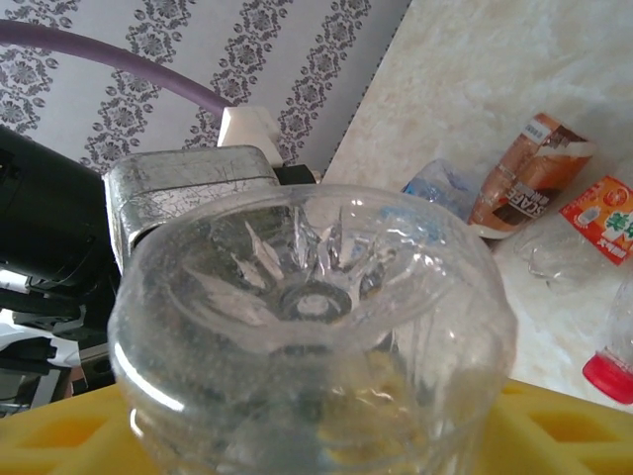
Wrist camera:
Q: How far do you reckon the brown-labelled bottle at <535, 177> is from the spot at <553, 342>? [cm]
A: 13.9 cm
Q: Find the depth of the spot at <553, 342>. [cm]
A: 32.2 cm
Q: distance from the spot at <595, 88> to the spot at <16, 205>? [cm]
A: 44.8 cm
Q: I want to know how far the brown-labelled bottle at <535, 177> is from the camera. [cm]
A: 32.6 cm
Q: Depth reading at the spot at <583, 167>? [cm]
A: 32.5 cm
